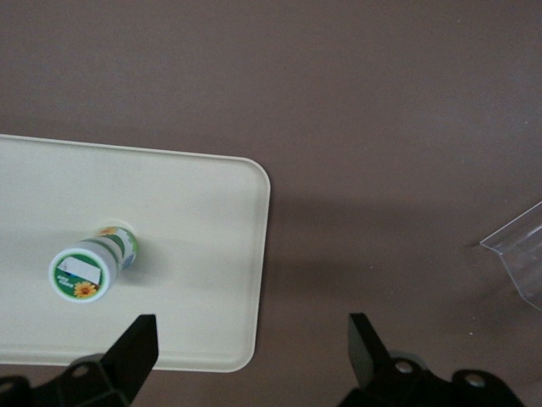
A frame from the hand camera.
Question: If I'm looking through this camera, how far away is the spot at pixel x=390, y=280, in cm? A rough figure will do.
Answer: Maybe 41 cm.

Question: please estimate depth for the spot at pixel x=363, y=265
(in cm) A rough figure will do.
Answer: The spot at pixel x=363, y=265 sits about 41 cm away.

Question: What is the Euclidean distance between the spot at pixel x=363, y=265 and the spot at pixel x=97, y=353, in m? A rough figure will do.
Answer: Close to 0.35 m.

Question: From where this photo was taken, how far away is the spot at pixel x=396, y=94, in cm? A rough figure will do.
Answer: About 37 cm.

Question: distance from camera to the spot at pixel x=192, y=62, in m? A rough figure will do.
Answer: About 0.35 m from the camera.

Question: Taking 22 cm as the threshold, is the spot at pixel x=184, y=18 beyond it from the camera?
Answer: Yes

